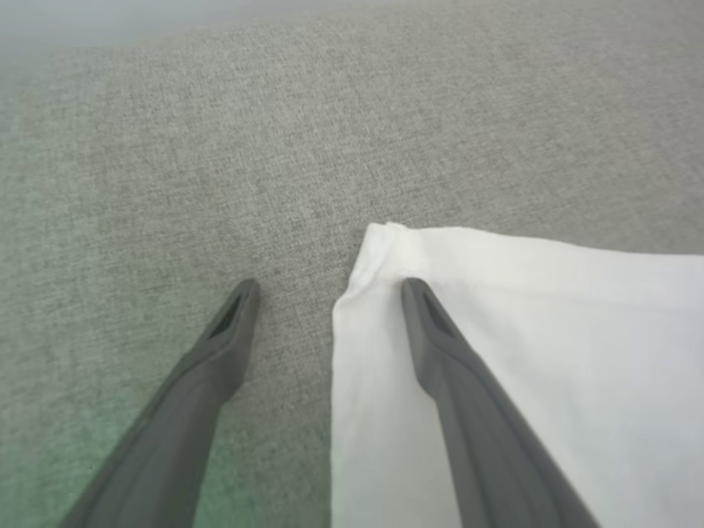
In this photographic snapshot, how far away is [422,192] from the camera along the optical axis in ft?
0.44

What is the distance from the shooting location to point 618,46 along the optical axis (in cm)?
17.8

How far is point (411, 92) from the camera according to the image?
0.490 ft

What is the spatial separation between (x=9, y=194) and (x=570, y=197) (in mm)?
207

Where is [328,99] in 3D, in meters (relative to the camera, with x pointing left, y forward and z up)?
(0.010, 0.142, 0.065)

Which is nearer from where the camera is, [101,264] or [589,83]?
[101,264]

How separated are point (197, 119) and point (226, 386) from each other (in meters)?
0.10

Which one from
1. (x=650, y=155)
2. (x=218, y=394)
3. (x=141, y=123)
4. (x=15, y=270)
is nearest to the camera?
(x=218, y=394)

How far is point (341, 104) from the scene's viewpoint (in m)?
0.14

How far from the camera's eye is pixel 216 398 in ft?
0.25

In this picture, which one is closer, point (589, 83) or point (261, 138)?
point (261, 138)

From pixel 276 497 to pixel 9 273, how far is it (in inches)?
4.31

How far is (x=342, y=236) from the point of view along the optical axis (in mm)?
125

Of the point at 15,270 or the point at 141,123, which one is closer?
the point at 15,270

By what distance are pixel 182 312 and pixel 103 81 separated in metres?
0.10

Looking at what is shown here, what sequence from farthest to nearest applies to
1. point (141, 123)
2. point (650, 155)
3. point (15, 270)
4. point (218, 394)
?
point (650, 155) > point (141, 123) > point (15, 270) > point (218, 394)

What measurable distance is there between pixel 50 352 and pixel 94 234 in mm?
40

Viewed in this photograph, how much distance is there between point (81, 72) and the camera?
12.8cm

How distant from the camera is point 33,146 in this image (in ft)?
0.38

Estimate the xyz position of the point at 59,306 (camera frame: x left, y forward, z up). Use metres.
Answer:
(0.093, 0.104, -0.013)

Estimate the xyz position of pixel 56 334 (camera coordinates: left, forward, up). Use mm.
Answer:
(92, 101, -22)

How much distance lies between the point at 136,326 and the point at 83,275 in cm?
2.5

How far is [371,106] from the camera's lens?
0.14 m
